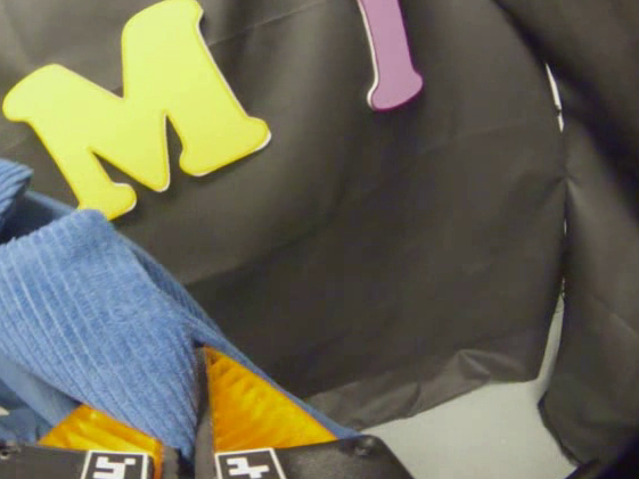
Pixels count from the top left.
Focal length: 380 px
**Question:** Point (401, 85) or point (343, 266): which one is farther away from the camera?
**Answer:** point (343, 266)

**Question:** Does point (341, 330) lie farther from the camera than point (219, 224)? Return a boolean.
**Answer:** True

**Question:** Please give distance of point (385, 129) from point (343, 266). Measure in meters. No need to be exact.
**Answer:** 0.30

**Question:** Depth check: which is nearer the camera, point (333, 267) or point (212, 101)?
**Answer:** point (212, 101)

